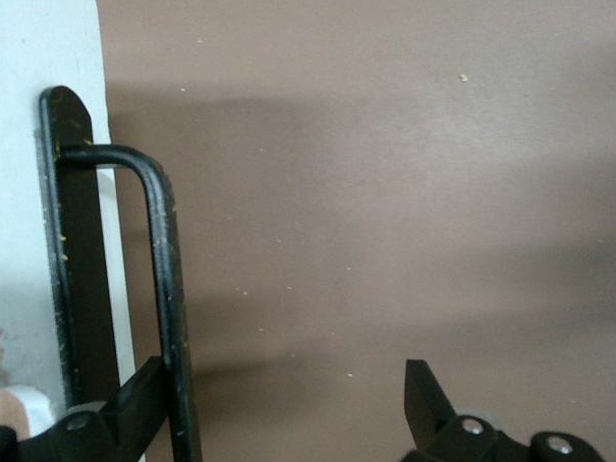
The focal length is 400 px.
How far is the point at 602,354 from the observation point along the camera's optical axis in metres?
0.299

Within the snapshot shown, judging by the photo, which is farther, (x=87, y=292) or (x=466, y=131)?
(x=466, y=131)

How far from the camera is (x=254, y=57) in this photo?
0.289 meters

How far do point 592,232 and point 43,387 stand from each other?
351mm

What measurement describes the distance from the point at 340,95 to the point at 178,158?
0.127 meters

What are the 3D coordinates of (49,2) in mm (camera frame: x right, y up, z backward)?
(-102, 91, -158)

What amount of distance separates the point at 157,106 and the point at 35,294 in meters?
0.192

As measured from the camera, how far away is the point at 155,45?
0.287 m

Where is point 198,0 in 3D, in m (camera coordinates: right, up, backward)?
(-0.080, 0.168, -0.287)

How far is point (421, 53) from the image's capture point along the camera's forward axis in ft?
0.956

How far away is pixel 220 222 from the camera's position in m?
0.291

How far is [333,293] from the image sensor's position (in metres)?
0.294

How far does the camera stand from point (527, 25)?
0.958 feet

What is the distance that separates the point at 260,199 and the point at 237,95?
0.078 meters

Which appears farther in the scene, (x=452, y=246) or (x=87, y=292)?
(x=452, y=246)

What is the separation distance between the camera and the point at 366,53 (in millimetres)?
291

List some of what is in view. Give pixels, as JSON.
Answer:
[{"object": "black wire loop handle", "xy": [167, 289]}]
